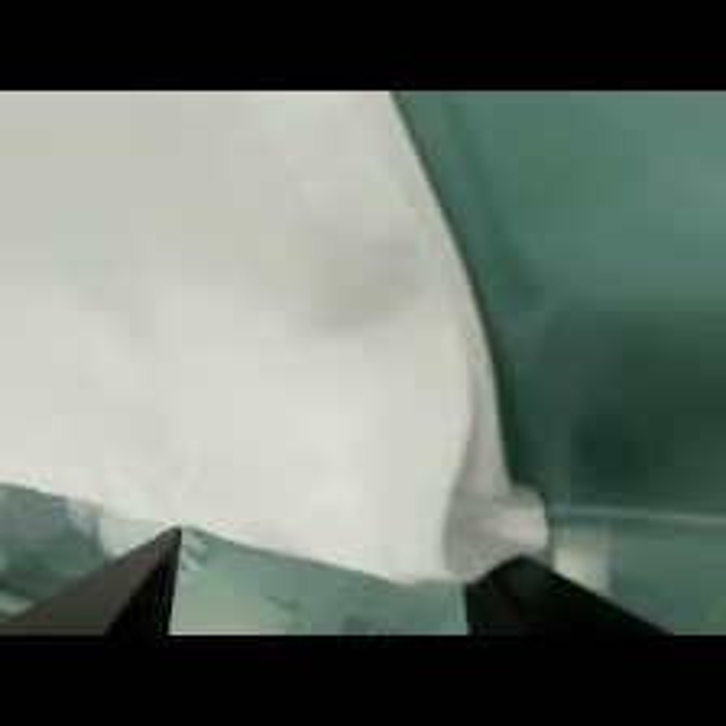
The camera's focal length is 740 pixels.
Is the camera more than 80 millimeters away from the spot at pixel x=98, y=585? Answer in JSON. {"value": true}
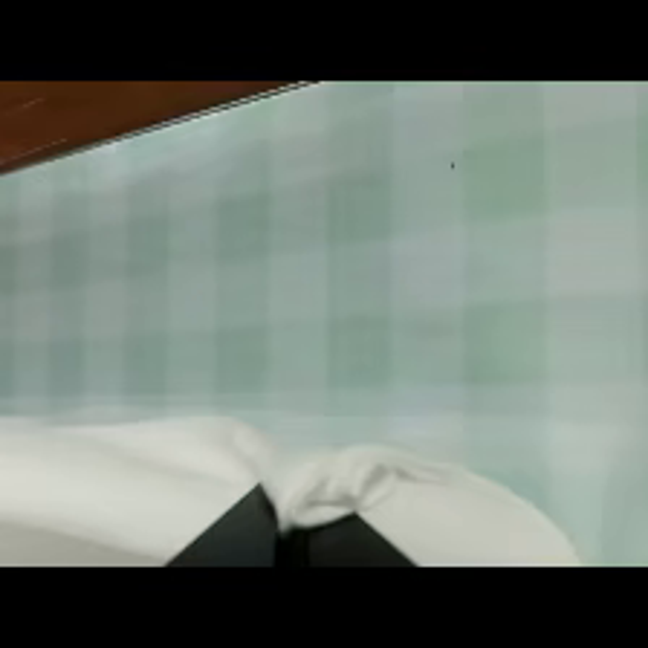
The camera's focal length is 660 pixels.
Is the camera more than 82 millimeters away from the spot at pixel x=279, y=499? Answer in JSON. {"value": true}
